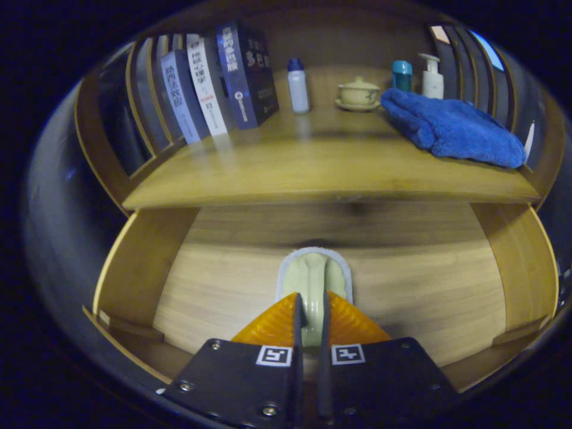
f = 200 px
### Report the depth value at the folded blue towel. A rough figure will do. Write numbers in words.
Twelve centimetres.

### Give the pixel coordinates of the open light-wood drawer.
<422, 298>

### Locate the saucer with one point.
<358, 107>

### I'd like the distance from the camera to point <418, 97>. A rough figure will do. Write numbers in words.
Eighteen centimetres.

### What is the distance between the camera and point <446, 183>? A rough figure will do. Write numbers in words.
Twelve centimetres.

